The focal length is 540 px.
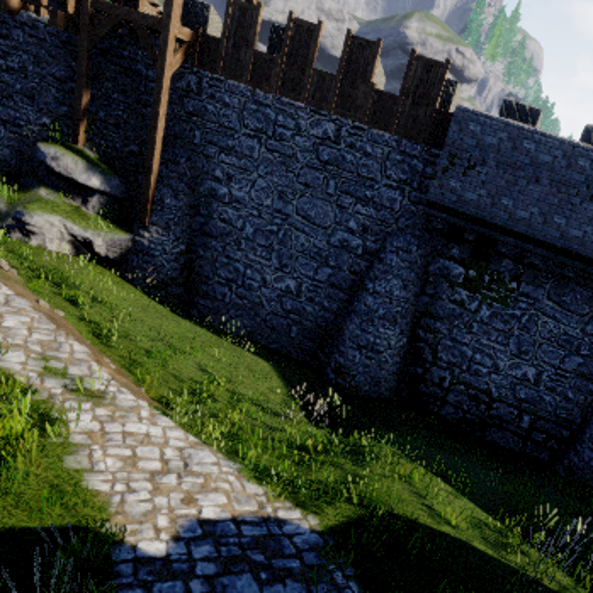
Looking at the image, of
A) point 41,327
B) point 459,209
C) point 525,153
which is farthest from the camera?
point 459,209

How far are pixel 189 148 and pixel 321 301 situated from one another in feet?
22.1

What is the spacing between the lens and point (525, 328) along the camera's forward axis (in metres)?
15.7

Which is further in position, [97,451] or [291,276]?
[291,276]

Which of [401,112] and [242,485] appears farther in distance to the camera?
[401,112]

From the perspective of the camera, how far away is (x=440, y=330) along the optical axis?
55.5 feet

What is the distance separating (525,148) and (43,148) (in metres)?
15.2

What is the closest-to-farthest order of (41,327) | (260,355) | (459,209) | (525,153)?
(41,327) → (525,153) → (459,209) → (260,355)

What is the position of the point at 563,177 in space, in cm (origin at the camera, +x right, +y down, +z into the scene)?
(711, -317, 1429)

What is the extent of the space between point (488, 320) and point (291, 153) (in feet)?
26.6

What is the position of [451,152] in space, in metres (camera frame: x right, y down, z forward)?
(4.38, -3.98, 15.60)

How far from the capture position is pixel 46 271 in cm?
1688

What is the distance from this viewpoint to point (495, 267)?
15658mm

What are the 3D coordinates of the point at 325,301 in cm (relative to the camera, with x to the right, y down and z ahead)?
(103, 22, 1863)

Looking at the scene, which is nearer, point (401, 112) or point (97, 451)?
point (97, 451)

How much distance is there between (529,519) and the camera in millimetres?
9688

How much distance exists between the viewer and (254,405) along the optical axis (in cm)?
1356

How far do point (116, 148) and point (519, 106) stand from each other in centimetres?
1369

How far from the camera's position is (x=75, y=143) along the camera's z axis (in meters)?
20.6

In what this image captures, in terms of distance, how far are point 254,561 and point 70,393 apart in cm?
459

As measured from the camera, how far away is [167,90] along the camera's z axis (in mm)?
18855

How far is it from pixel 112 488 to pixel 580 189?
13.2 m

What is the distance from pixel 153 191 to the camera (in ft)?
64.7
